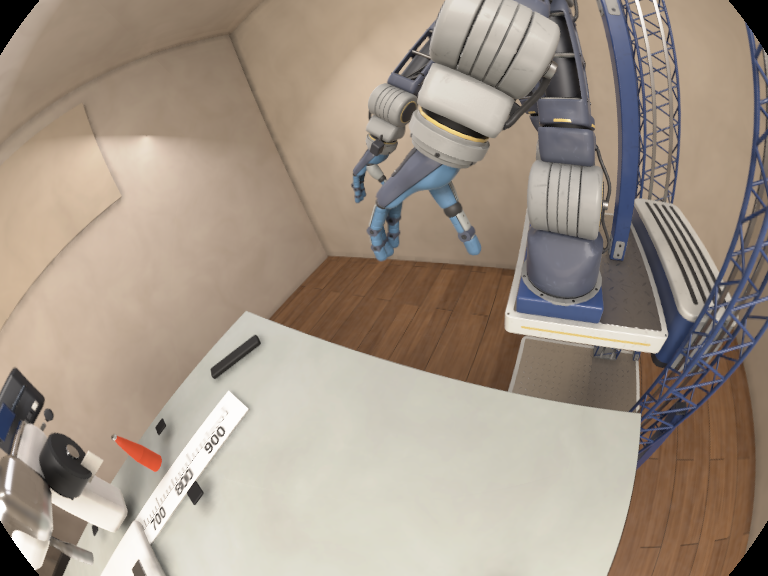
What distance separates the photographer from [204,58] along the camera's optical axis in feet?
4.10

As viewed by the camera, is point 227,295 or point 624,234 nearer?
point 624,234

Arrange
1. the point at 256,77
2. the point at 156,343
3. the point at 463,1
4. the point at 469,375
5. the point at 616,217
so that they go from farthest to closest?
the point at 256,77
the point at 156,343
the point at 469,375
the point at 616,217
the point at 463,1

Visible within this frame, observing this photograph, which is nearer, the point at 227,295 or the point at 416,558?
the point at 416,558

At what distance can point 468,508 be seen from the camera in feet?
1.08

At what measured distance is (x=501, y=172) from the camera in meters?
1.39

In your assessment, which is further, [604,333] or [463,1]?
[604,333]

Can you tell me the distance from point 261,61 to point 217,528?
2.69 meters

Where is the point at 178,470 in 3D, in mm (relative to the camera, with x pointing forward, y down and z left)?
(489, 523, 589)

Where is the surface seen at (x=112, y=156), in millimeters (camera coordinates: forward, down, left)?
(959, -851, 1758)

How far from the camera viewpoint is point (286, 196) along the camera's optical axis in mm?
2259

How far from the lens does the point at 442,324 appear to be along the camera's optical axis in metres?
1.64

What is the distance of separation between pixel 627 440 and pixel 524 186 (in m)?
1.44

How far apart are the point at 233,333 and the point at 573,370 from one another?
142.0 cm

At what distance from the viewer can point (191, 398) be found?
71.6 cm

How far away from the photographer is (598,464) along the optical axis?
0.956 ft

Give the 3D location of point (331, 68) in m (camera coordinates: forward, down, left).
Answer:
(1.358, -1.455, 0.348)

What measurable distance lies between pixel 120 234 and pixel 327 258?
1989 millimetres

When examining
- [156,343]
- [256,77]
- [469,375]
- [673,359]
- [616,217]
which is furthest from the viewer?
[256,77]

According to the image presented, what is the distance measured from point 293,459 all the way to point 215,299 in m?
1.76

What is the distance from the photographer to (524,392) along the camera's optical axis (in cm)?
96.3

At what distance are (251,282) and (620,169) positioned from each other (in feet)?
7.70

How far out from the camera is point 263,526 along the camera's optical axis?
36.6 cm
